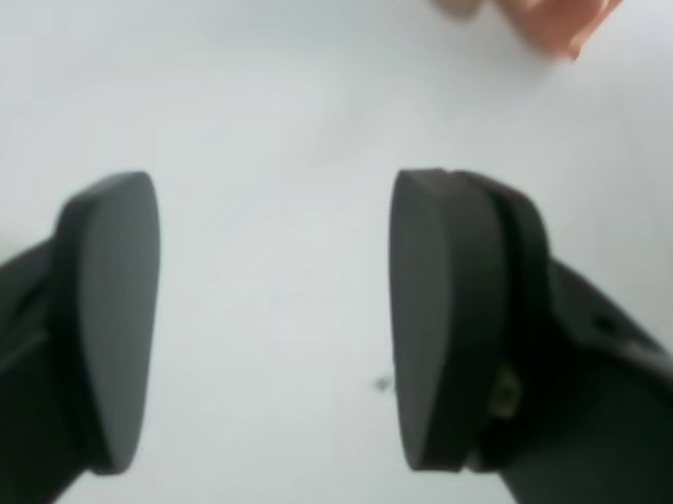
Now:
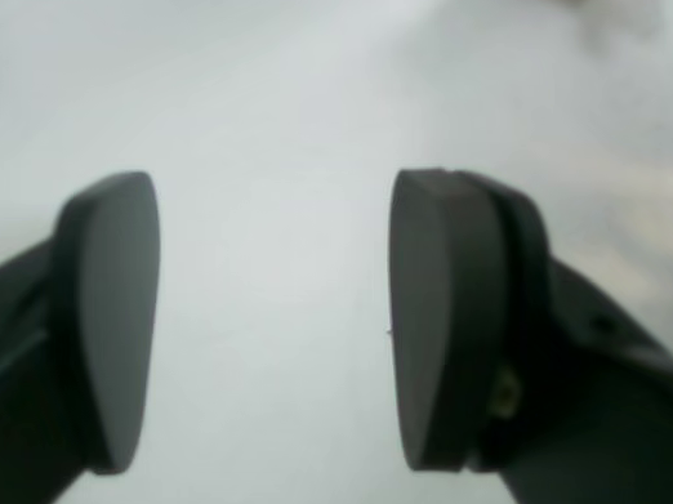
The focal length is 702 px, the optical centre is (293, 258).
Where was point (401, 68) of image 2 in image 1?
[378, 144]
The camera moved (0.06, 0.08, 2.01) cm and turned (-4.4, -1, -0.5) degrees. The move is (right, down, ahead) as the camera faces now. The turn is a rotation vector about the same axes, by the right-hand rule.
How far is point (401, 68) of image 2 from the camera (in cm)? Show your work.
Match in image 1: (378, 144)
Lens distortion: small
With the camera's turn undone = (378, 144) rotated by (4.4, 1, 0.5) degrees = (393, 88)
Disparity in y = 88 - 68 = 20 px
Pixels from centre = 88 - 258 = -170 px
Depth = (focal length * move down - pixels from centre * move ahead) / disparity = (702 * 0.08 - (-170) * 2.01) / 20 = (56.16 - (-341.7)) / 20 = 397.86 / 20 = 19.9 cm
